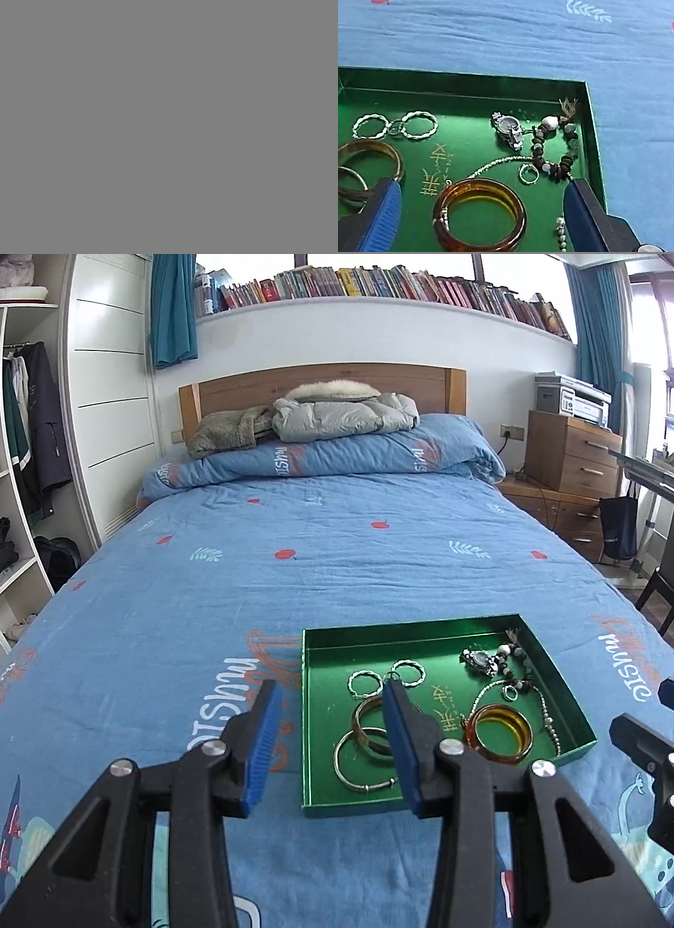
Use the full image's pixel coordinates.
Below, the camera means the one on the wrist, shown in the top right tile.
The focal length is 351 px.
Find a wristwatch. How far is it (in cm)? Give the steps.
Pixel: (510, 132)
Edges: (499, 112), (519, 151)
Size in the image = sqrt((519 - 499)**2 + (151 - 112)**2) = 44 px
Physical size ~ 4.5 cm
Depth = focal length * physical size / size in the image = 351 * 4.5 / 44 = 35.9 cm
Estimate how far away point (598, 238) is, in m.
0.08
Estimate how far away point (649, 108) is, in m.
0.39
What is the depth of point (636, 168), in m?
0.32
